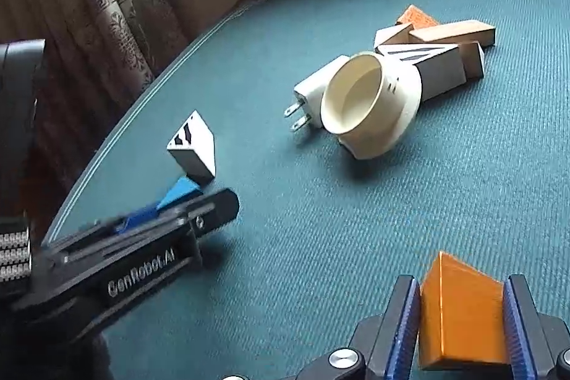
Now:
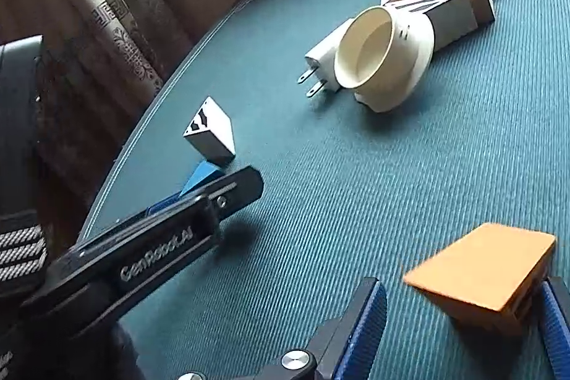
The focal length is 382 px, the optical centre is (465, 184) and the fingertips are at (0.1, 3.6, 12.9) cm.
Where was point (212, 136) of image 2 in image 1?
[195, 155]
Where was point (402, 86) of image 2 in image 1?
[385, 137]
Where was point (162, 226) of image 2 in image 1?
[150, 246]
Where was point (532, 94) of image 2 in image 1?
[510, 163]
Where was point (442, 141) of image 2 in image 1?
[417, 200]
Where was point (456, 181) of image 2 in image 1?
[426, 244]
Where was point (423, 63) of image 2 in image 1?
[408, 116]
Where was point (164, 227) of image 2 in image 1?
[151, 246]
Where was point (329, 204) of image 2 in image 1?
[302, 247]
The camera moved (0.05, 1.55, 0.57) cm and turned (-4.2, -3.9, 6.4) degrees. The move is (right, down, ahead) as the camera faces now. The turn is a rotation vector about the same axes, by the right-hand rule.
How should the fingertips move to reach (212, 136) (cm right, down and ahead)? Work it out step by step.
In image 1: (195, 155)
Lens distortion: too large to triangulate
Estimated depth: about 20.7 cm
Right of the camera: about -16.4 cm
Down from the camera: about -3.2 cm
Offset = (right, down, depth) - fingertips = (-16.4, -3.2, 20.7) - (0.1, 3.6, 12.9) = (-16.5, -6.8, 7.8) cm
Would closing now pinch that exact spot? no
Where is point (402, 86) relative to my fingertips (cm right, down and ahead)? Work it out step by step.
In image 1: (385, 137)
Lens distortion: too large to triangulate
Estimated depth: about 18.2 cm
Right of the camera: about -3.1 cm
Down from the camera: about -4.8 cm
Offset = (right, down, depth) - fingertips = (-3.1, -4.8, 18.2) - (0.1, 3.6, 12.9) = (-3.2, -8.4, 5.3) cm
Would closing now pinch that exact spot? no
